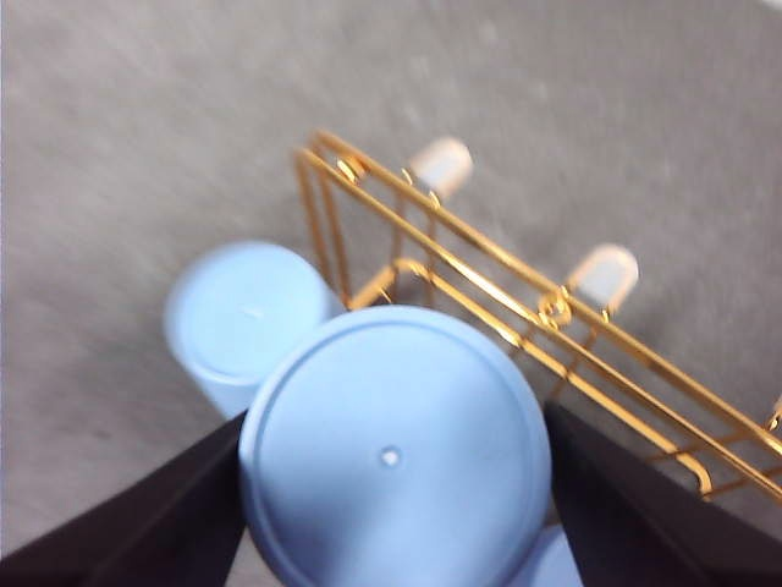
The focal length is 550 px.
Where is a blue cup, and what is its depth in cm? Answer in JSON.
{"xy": [251, 299], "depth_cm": 20.4}
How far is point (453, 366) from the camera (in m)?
0.105
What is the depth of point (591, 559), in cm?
9.7
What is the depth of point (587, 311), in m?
0.175
